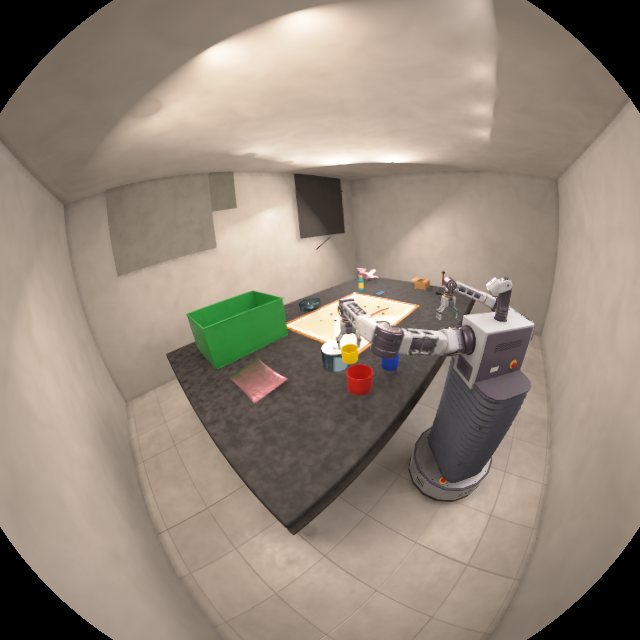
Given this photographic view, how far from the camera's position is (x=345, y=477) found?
0.811 m

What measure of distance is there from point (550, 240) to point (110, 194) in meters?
5.888

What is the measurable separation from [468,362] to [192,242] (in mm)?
2993

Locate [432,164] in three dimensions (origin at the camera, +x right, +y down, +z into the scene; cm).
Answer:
(171.4, -236.9, 264.4)

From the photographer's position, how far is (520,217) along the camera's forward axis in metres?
2.336

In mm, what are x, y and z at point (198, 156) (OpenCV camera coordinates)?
(-1241, -1670, 1696)

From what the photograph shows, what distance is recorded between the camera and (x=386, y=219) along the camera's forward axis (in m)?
4.097

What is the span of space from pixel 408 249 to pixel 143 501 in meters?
5.132

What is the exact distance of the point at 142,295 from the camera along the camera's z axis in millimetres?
2182

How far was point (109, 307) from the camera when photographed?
1.885m

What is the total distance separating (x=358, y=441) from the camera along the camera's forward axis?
958 mm

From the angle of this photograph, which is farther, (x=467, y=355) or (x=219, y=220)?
(x=219, y=220)

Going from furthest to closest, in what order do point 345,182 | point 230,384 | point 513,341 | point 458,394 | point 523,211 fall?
1. point 345,182
2. point 523,211
3. point 230,384
4. point 458,394
5. point 513,341

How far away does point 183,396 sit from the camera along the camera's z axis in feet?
7.715

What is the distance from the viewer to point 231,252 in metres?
2.942

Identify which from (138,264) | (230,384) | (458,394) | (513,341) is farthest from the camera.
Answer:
(138,264)

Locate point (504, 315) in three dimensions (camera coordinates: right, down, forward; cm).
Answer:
(81.1, -2.0, 78.2)

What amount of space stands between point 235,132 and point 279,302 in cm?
157.7

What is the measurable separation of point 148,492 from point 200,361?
1.307 meters

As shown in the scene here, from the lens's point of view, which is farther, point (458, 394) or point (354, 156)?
point (354, 156)

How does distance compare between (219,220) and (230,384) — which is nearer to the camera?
(230,384)

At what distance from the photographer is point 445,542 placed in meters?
0.778

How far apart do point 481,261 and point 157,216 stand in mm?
4742
